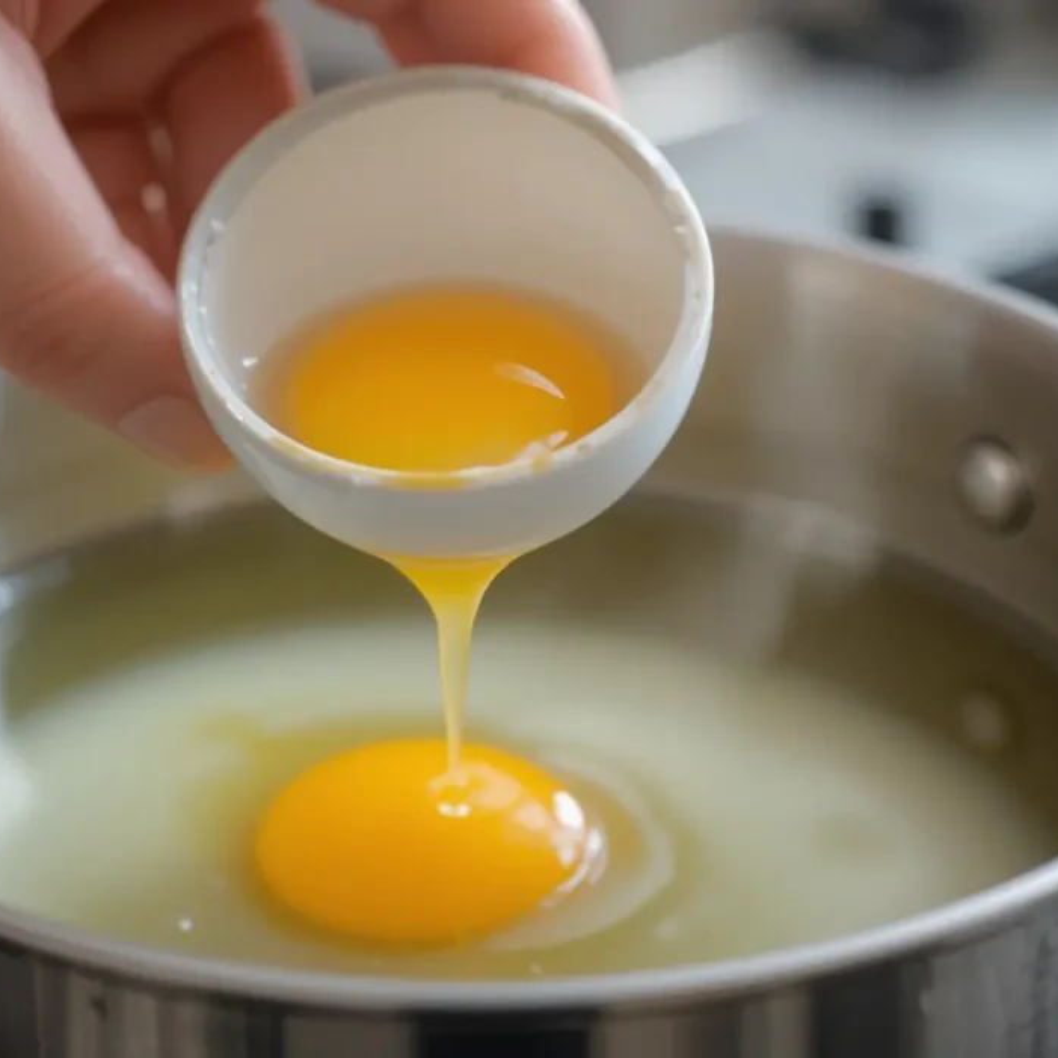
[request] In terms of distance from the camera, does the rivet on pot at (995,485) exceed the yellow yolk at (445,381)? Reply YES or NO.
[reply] YES
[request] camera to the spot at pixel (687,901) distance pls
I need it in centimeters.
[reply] 32.4 centimeters
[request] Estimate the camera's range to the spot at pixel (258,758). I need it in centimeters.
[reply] 35.1 centimeters
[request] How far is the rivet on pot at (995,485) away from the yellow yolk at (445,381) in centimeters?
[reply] 9.3 centimeters
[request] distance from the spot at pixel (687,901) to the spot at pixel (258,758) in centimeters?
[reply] 5.7 centimeters
